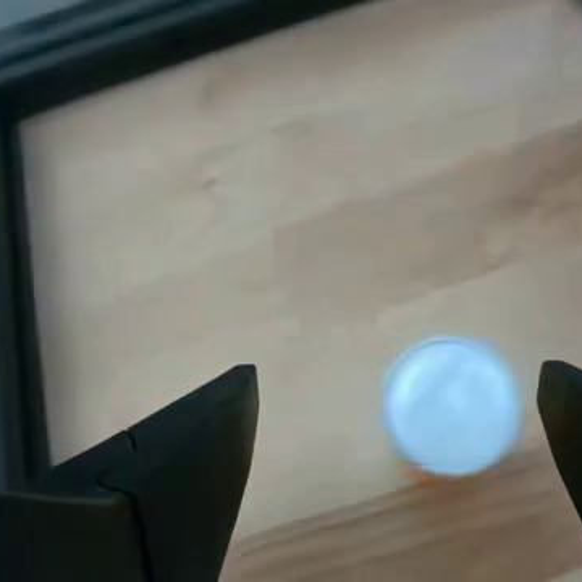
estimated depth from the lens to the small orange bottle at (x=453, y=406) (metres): 0.099
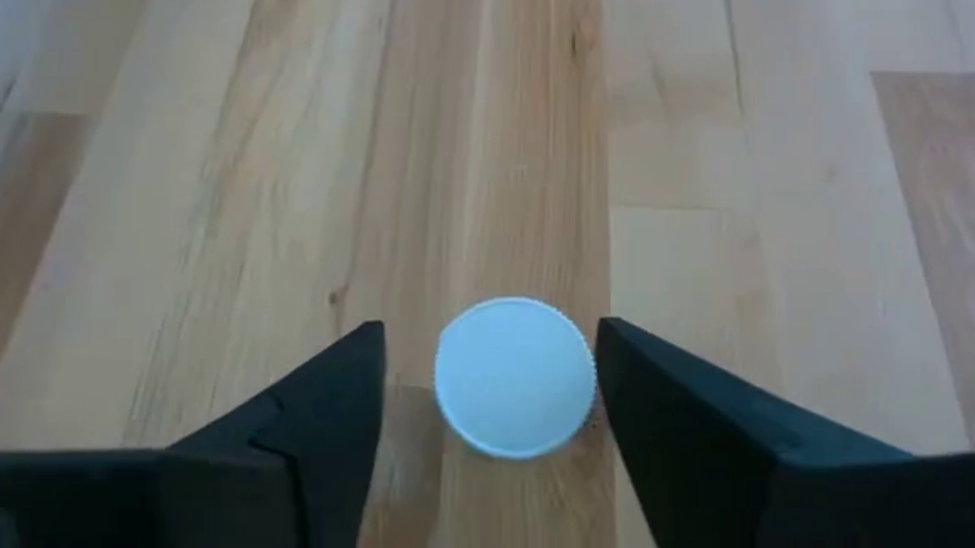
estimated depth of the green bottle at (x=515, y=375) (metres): 0.089
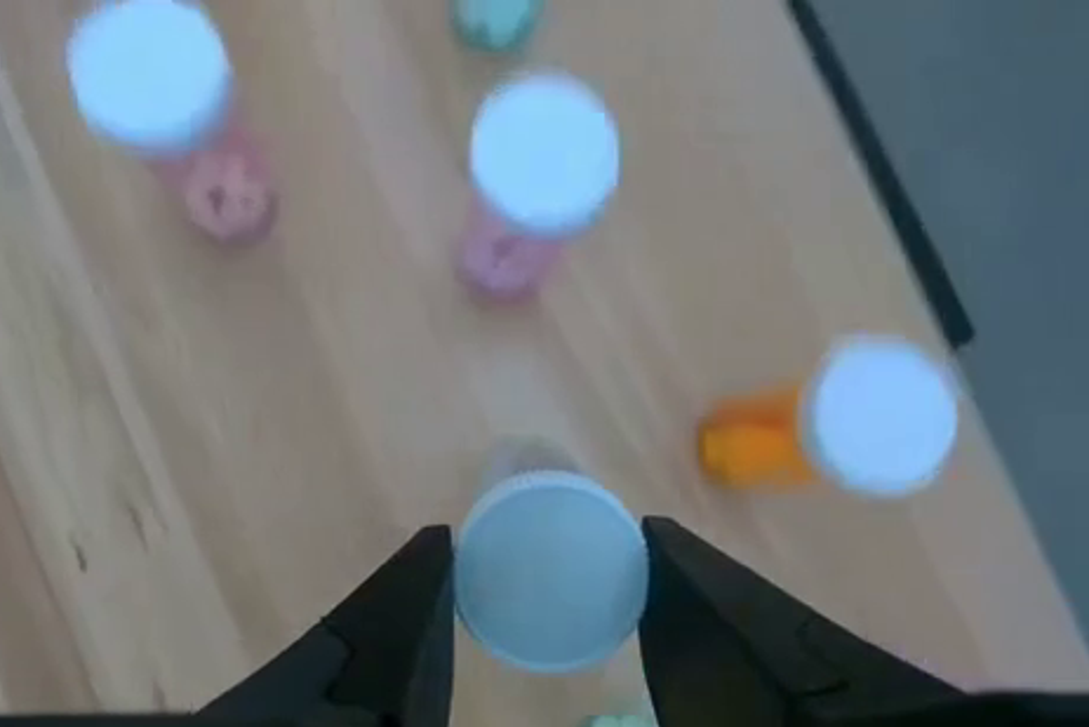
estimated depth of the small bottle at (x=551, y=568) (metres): 0.095
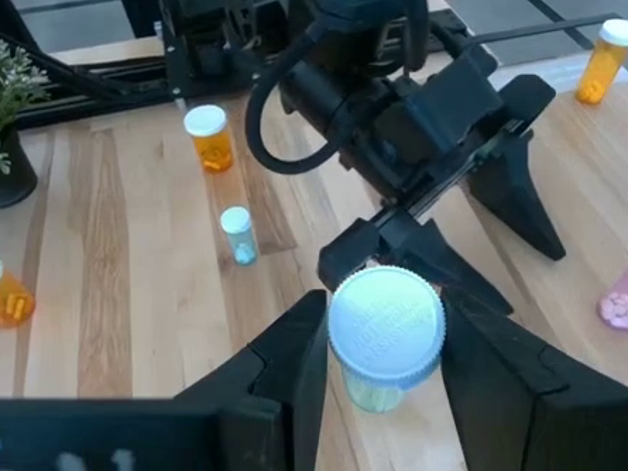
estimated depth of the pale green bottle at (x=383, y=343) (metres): 0.094
